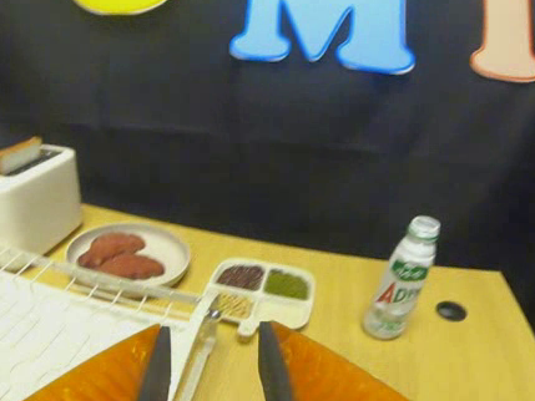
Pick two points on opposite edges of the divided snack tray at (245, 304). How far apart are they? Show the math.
Physical size ≈ 15.5 cm
Edges: (204, 292), (312, 308)
Apparent size = √((312 - 204)² + (308 - 292)²) = 109 px
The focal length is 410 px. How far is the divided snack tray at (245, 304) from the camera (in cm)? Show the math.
Depth = focal length · physical size / apparent size = 410 · 15.5 / 109 = 58.3 cm
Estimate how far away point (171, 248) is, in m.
0.674
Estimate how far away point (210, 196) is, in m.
0.848
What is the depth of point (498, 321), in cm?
49.1
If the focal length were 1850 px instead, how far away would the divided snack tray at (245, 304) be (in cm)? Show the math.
Depth = focal length · physical size / apparent size = 1850 · 15.5 / 109 = 263.1 cm
